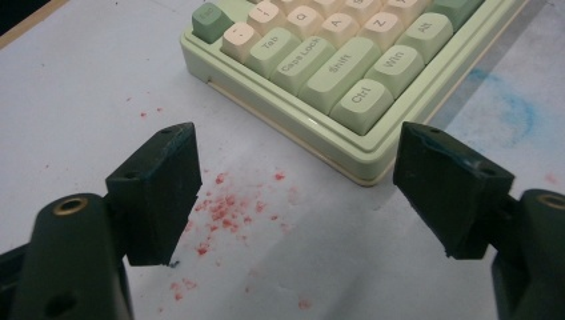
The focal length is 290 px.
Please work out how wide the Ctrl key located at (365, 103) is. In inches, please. Approx. 0.9 in
